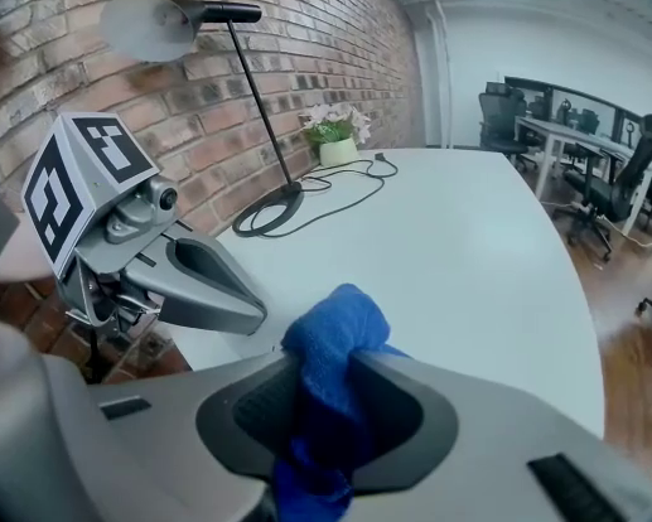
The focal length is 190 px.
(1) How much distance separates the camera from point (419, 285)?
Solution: Approx. 18.3 cm.
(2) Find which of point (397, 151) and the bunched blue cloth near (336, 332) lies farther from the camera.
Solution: Point (397, 151).
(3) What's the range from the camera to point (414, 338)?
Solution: Approx. 14.7 cm.
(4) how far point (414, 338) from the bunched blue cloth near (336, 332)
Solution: Approx. 8.7 cm.
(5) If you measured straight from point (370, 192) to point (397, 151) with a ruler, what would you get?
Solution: Approx. 34.7 cm.
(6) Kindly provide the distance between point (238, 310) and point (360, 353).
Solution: Approx. 8.7 cm.
